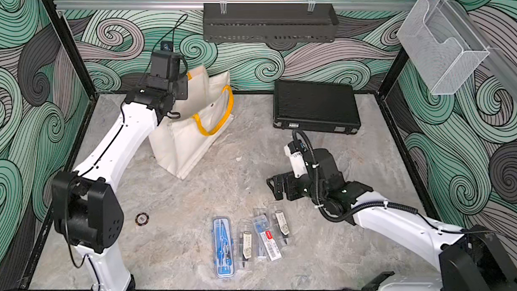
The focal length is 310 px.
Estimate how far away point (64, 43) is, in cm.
106.8
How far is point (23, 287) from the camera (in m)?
0.824
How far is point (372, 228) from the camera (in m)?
0.577
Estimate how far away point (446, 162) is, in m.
0.935
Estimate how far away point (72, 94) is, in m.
1.148
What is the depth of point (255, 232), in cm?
85.2
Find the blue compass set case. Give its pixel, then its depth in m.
(223, 238), 0.851 m
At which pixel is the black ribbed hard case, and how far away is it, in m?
(293, 99), 1.143 m
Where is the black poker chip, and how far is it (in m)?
(142, 219), 0.901 m
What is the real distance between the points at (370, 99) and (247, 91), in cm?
48.8
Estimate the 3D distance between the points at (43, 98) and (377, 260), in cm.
108.8
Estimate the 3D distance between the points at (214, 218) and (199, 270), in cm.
14.3
